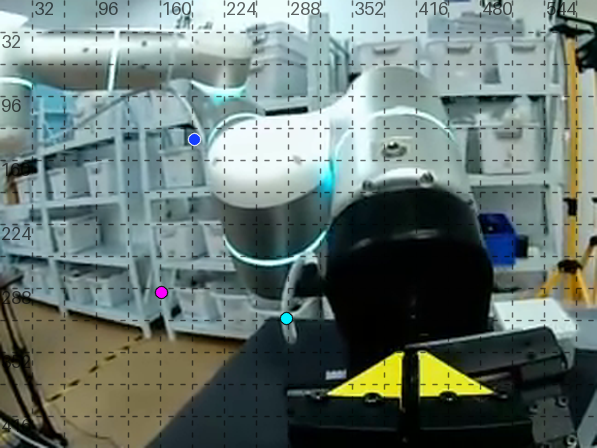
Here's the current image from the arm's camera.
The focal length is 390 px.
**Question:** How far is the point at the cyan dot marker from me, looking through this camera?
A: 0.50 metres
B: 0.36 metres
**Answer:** B: 0.36 metres

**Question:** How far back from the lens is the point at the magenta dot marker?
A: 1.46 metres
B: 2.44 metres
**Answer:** B: 2.44 metres

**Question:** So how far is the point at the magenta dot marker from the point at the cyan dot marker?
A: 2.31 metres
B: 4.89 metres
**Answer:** A: 2.31 metres

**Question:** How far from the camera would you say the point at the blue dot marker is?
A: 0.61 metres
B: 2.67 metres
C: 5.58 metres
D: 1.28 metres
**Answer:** B: 2.67 metres

